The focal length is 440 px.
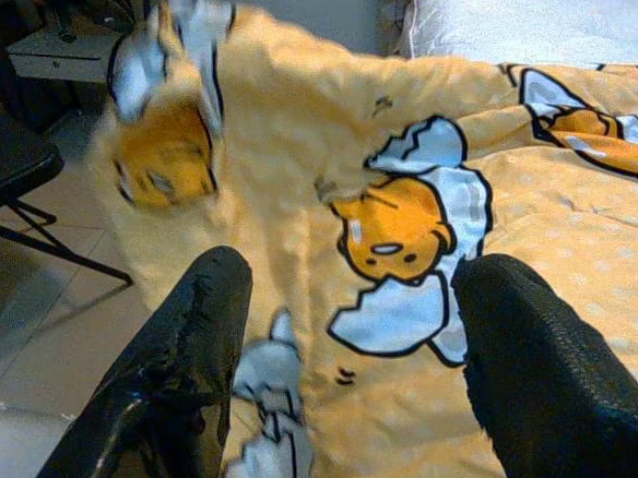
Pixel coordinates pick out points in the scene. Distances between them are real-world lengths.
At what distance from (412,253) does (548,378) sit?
0.305 meters

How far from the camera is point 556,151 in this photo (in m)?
0.400

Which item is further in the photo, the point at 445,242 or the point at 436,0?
the point at 436,0

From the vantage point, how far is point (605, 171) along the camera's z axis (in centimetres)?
37.2

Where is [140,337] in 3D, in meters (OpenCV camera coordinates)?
(-0.027, 0.015, 0.067)

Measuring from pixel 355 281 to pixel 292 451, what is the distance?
0.586 feet

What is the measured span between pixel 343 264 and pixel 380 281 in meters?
0.042

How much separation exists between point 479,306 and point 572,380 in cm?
3.0

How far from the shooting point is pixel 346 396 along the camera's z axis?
33.3 centimetres

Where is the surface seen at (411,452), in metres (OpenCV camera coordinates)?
(0.058, 0.135, 0.278)

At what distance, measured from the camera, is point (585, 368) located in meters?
0.063

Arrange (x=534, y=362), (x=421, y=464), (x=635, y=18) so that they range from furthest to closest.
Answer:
1. (x=635, y=18)
2. (x=421, y=464)
3. (x=534, y=362)

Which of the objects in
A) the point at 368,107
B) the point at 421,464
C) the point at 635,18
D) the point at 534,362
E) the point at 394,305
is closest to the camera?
the point at 534,362

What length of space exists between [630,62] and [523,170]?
0.460 metres

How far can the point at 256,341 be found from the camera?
441 millimetres

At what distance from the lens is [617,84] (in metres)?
0.466

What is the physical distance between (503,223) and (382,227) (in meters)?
0.101

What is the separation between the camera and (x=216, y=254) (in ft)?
0.321

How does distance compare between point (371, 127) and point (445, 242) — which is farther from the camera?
point (371, 127)

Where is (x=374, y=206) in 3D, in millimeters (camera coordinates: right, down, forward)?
(52, -31, 422)

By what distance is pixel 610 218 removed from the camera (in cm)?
33.5

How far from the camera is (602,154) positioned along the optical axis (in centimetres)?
38.4
